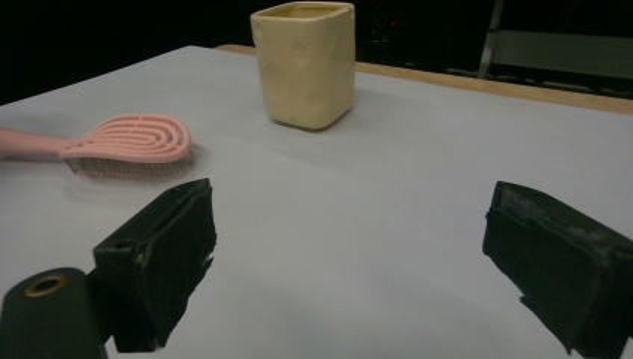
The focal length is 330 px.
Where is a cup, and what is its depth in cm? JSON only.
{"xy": [305, 63], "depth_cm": 29.4}
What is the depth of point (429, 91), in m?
0.403
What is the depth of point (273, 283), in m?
0.196
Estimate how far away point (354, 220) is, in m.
0.233
